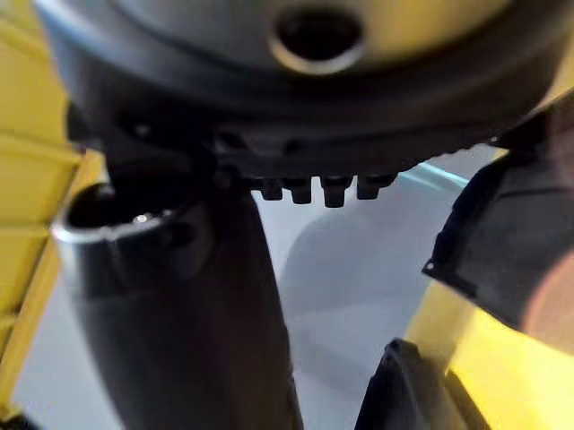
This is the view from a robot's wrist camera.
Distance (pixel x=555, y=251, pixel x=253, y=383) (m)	0.171
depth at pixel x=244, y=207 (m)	0.068
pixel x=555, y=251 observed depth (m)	0.145
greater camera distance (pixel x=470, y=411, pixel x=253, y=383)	pixel x=470, y=411
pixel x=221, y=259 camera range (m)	0.063
